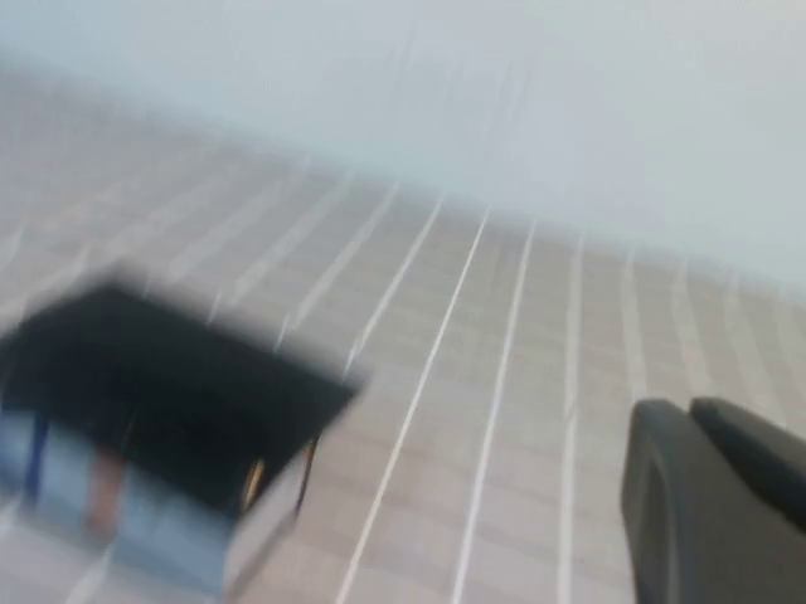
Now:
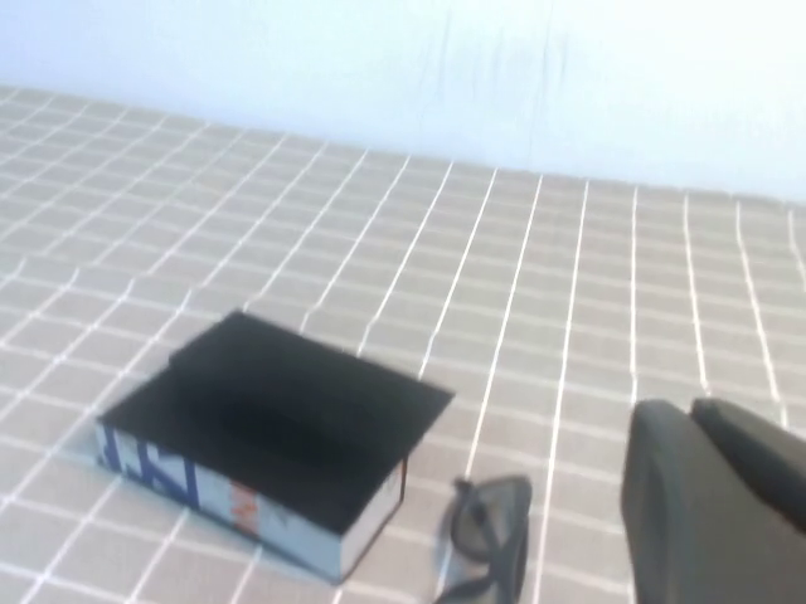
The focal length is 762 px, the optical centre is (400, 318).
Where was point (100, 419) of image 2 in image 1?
out of view
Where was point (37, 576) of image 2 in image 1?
out of view
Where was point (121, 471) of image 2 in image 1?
out of view
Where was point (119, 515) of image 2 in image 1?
out of view
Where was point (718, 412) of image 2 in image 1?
on the gripper
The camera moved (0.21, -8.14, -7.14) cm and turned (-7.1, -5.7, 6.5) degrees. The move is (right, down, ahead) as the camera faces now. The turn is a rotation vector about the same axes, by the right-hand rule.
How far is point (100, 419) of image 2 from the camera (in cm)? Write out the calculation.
Match in image 1: out of view, so can't triangulate
Depth ~ 43.6 cm
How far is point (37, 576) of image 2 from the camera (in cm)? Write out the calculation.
Match in image 1: out of view, so can't triangulate
Depth ~ 39.1 cm
